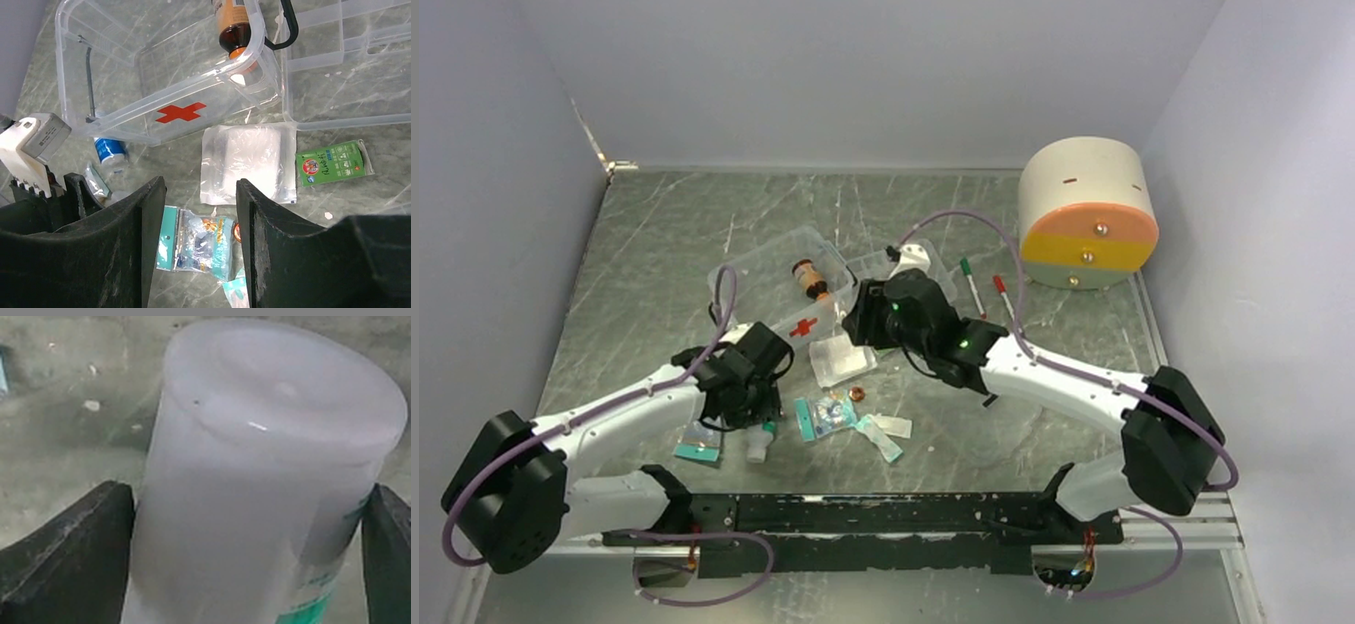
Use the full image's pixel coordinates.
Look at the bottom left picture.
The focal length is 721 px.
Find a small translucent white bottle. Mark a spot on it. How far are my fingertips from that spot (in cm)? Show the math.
Where the fingertips would meet: pixel (283, 505), depth ~ 14.9 cm
Small translucent white bottle: pixel (263, 502), depth ~ 12.1 cm
Ahead = object depth - fingertip depth = 12.1 - 14.9 = -2.8 cm
Right of the fingertips ~ -0.4 cm
Down from the fingertips ~ -0.4 cm
Distance = sqrt(ahead**2 + right**2 + down**2) = sqrt((-2.8)**2 + (-0.4)**2 + (-0.4)**2) = 2.9 cm
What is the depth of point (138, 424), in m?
0.163
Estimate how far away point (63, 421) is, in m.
0.161
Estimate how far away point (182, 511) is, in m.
0.127
